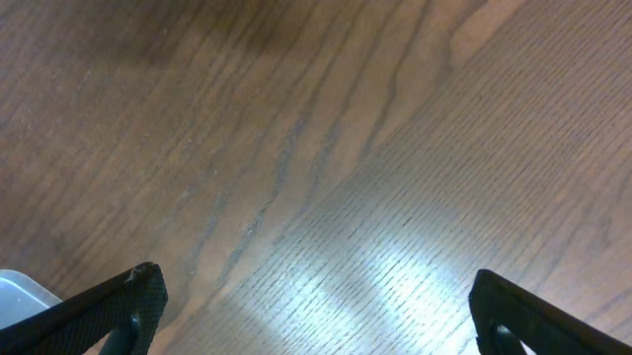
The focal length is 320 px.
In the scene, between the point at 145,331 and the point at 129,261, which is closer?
the point at 145,331

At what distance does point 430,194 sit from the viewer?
21.2cm

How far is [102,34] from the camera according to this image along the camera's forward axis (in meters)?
0.176

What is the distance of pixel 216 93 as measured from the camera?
0.188m

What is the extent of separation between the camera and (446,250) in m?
0.222

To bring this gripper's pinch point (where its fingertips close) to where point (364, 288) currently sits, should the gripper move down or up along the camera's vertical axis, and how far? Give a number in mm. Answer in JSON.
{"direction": "down", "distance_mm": 43}

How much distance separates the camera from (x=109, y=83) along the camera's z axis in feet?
0.596

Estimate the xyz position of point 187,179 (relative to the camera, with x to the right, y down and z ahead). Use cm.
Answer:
(-7.8, 0.2, 19.7)

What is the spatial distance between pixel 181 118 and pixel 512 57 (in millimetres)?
206

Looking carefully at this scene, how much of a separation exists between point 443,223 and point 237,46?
173mm

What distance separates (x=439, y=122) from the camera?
0.202 metres

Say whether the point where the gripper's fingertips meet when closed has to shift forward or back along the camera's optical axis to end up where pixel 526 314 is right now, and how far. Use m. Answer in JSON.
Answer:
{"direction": "back", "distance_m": 0.027}

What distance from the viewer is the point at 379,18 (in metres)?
0.186

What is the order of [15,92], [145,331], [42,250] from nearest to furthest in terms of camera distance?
[145,331] → [15,92] → [42,250]

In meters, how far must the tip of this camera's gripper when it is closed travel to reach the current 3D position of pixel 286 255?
0.121

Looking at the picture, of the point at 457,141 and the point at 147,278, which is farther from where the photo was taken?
the point at 457,141

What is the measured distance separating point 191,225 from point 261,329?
0.089 meters

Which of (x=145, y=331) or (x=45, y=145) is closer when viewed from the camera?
(x=145, y=331)

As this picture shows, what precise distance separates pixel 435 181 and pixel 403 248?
0.050 metres

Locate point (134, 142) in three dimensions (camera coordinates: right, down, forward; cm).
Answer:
(-10.6, -2.0, 19.0)

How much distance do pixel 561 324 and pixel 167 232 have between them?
0.200 meters

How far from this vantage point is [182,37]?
0.180 m

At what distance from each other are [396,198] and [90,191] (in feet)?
0.628

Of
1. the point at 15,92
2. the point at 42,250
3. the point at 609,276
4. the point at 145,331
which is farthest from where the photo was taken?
the point at 609,276

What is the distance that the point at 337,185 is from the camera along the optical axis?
0.206 m

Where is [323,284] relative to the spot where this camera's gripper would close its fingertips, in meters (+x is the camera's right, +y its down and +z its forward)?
(0.007, 0.040, 0.125)

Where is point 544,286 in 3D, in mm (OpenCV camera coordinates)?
(172, 82, 235)
